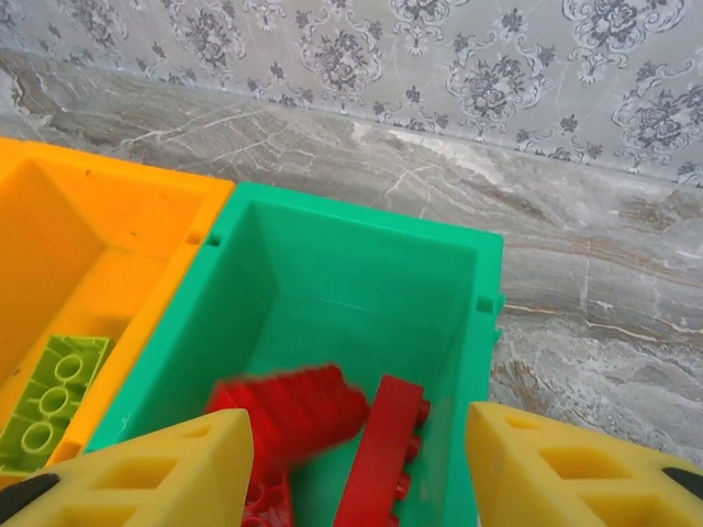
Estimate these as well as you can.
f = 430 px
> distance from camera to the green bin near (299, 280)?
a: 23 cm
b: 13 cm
a
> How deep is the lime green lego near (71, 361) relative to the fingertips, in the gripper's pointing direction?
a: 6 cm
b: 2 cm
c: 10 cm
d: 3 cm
c
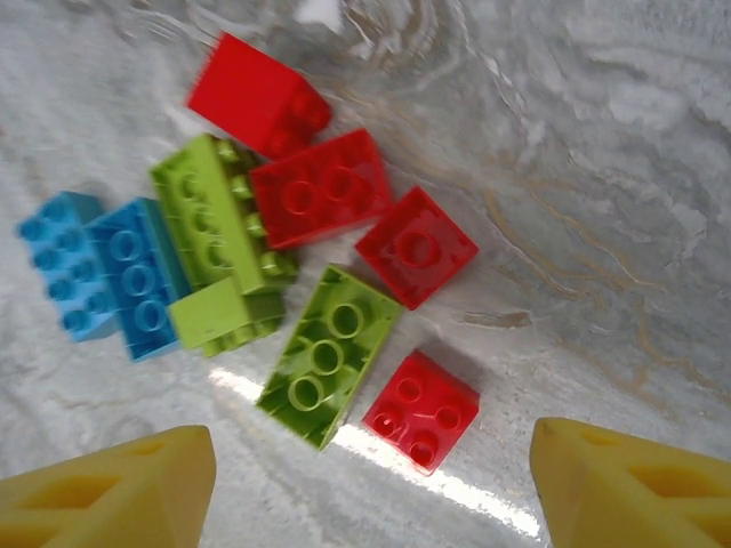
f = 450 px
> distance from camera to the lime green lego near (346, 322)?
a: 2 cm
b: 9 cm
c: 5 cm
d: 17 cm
d
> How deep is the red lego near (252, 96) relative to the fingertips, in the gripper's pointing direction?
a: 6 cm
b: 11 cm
b
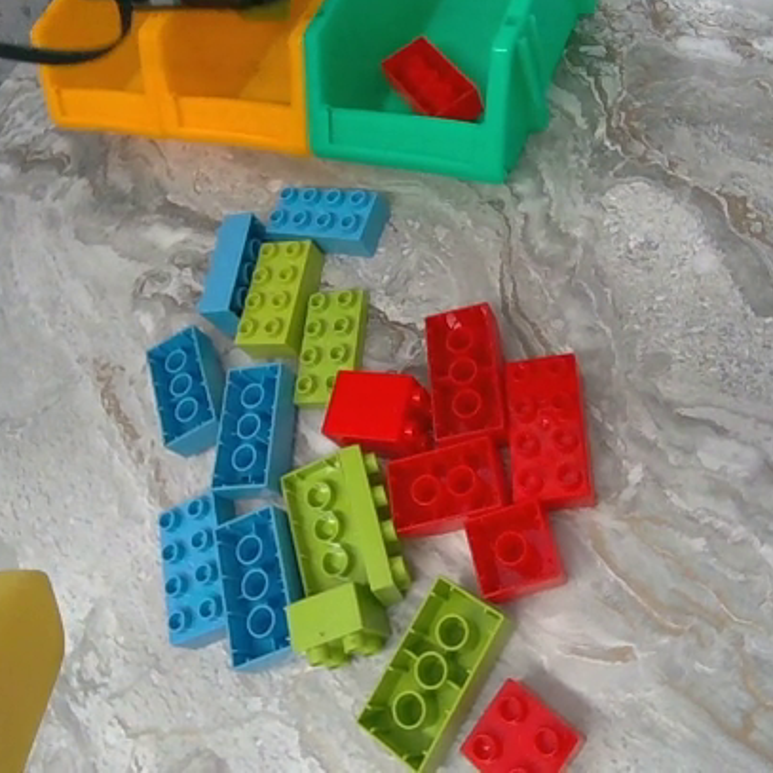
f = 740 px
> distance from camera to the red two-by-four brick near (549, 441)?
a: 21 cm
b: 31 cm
b
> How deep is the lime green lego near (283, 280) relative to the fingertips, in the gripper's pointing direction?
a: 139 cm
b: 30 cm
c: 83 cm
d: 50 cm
b
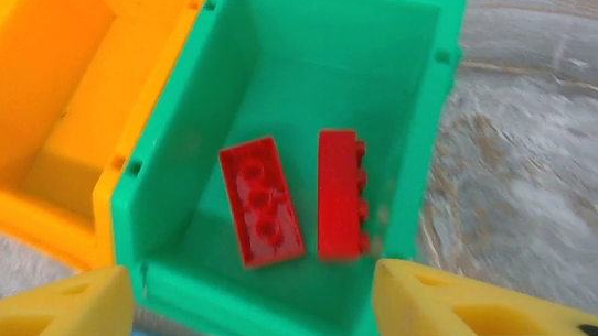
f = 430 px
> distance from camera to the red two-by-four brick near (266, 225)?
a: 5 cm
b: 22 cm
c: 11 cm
b
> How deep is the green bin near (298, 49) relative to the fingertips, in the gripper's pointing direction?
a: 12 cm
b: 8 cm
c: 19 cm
c
